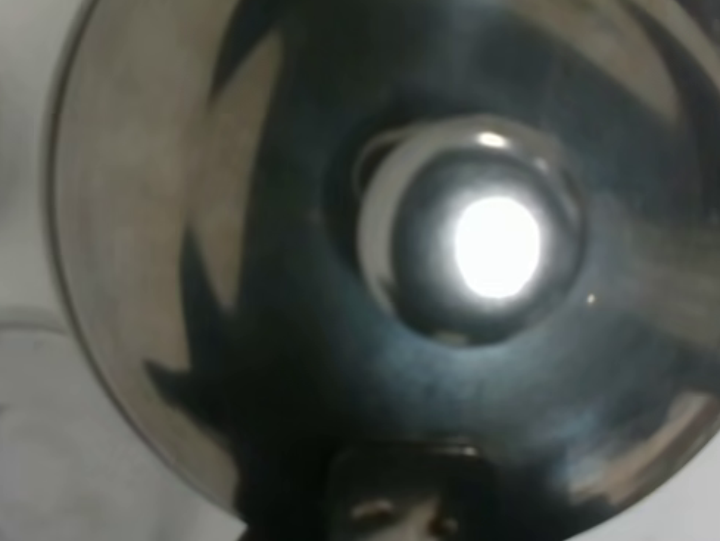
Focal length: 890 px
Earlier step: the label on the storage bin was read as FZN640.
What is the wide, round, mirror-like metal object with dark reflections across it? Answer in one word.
Lid
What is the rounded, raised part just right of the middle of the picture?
It is a shiny metal knob.
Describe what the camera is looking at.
The view is a blurry close-up of a shiny, round metal lid with a rounded knob on it, reflecting a bright light. A dark, glossy part sits at the bottom edge. The lid is in front of a pale grey or white background.
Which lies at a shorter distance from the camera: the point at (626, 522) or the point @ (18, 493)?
The point at (626, 522)
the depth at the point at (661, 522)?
23.9 centimetres
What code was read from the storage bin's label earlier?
The label on the storage bin read FZN640.
